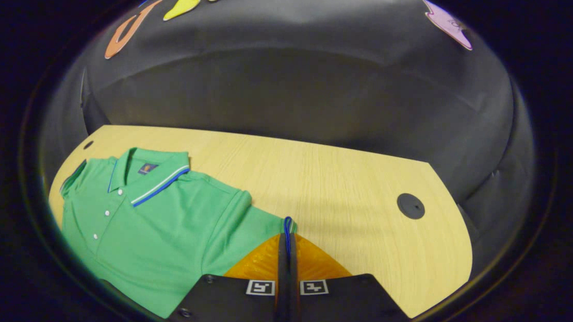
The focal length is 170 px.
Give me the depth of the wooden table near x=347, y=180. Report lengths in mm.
About 227 mm.
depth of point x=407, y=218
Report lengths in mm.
That's 165 mm.
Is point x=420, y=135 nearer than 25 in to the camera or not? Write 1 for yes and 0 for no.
1
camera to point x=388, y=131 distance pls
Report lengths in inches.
10.8 in from the camera.
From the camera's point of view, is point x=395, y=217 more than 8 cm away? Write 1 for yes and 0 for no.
1
